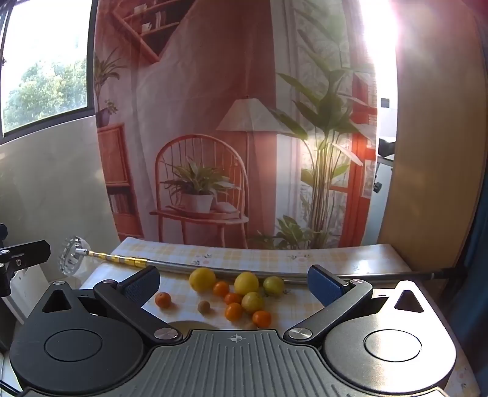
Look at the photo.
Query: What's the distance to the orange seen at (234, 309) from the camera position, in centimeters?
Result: About 42.7cm.
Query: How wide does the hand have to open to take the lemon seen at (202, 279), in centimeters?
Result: About 6.2cm.
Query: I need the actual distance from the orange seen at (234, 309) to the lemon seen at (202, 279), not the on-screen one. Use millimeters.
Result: About 110mm.
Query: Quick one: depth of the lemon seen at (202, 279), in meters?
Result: About 0.497m.
